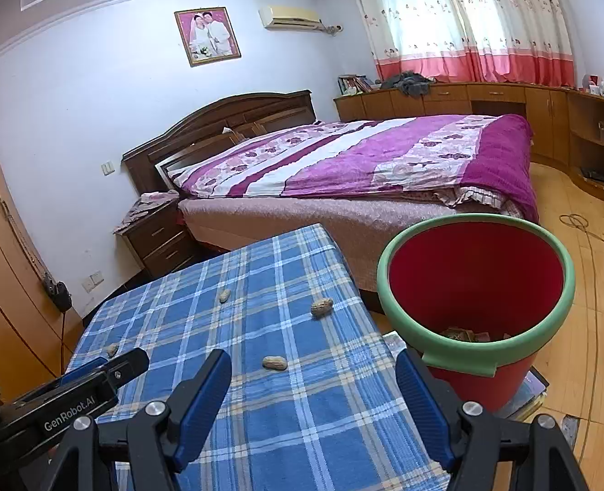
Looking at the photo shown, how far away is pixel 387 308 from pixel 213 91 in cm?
256.0

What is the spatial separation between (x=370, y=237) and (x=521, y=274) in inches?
20.08

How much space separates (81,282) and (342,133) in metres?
2.29

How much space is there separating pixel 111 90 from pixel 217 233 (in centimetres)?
153.1

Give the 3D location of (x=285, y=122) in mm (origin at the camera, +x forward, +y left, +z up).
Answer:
(2679, 172, 1260)

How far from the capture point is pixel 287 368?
272 mm

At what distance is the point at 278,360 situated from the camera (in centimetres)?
27.4

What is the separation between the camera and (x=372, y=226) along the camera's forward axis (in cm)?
79.7

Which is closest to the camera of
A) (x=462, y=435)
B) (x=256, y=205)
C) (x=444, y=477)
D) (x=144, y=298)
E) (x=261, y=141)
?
(x=462, y=435)

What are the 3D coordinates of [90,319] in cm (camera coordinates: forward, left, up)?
(163.7, 162.7, -49.8)

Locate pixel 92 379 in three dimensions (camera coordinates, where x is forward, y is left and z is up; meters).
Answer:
(0.100, 0.107, -0.063)

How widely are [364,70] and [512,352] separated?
12.682 ft

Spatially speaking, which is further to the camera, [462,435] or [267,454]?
[267,454]

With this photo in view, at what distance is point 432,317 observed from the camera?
43.0cm

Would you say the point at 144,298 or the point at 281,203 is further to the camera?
the point at 281,203

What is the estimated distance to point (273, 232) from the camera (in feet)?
3.80

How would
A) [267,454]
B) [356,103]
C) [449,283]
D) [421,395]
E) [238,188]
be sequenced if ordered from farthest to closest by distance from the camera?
[356,103]
[238,188]
[449,283]
[267,454]
[421,395]

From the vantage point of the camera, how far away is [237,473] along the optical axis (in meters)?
0.18

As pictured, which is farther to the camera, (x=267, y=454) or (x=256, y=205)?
(x=256, y=205)

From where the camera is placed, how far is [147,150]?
183.8cm

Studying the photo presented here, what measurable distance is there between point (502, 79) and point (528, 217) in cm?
275.8

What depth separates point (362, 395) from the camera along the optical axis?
219mm

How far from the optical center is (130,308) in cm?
50.0
